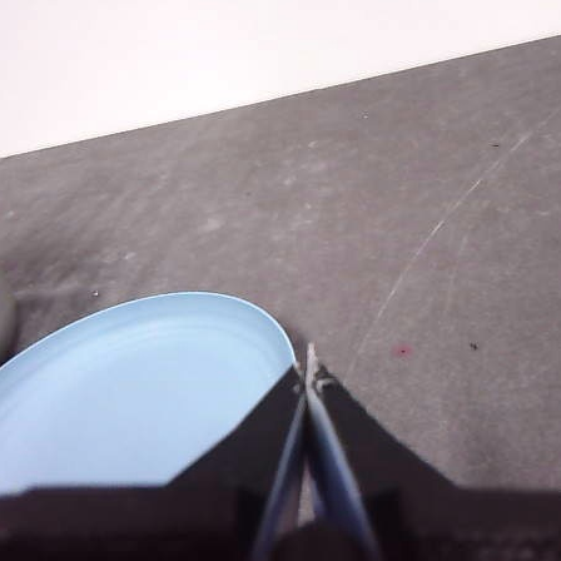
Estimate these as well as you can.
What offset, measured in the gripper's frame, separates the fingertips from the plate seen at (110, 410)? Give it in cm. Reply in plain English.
Estimate: 11.1 cm to the left, 11.8 cm down and 15.5 cm forward.
